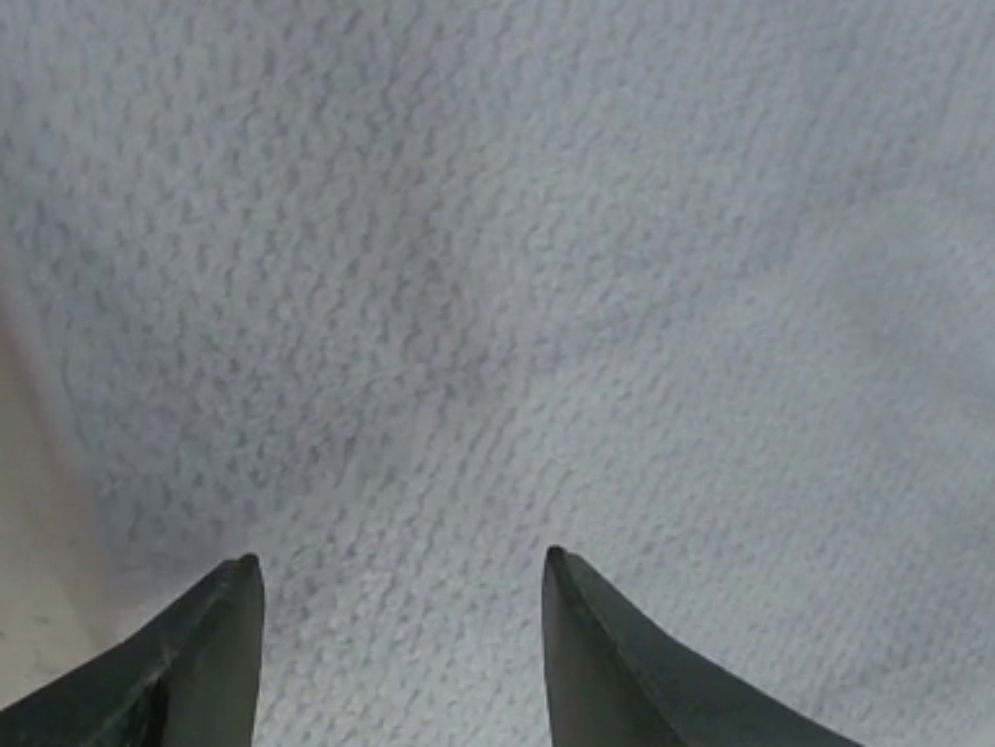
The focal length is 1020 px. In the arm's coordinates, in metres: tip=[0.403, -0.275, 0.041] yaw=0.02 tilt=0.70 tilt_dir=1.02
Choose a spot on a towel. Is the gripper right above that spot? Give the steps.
Towel: at (472, 195)
Spot straight below the gripper: (335, 522)
Offset right in the picture ≈ 0.026 m
Offset up in the picture ≈ 0.052 m
Picture right, in the arm's axes = (cos(yaw), sin(yaw)) = (cos(0.02), sin(0.02)) = (1.000, 0.020)
Picture up, in the arm's axes = (-sin(yaw), cos(yaw)) = (-0.020, 1.000)
Move = offset right × picture right + offset up × picture up = 0.026 × (1.000, 0.020) + 0.052 × (-0.020, 1.000) = (0.025, 0.053) m
New position = tip + move = (0.403, -0.275) + (0.025, 0.053) = (0.428, -0.222) m
Distance to move = √(0.025² + 0.053²) = 0.059 m
Lined up (within 0.02 m)? 0.059 ≥ 0.02, so no
